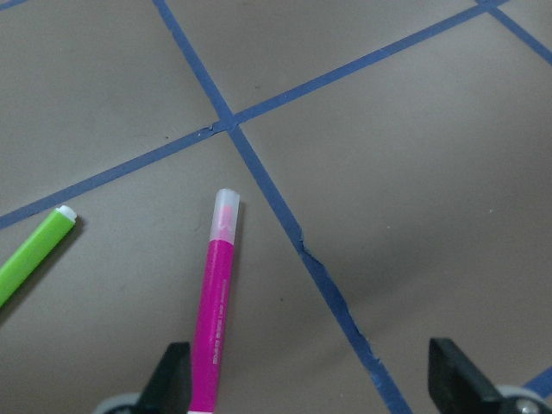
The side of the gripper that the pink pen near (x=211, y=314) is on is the left.
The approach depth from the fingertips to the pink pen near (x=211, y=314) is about 0.063 m.
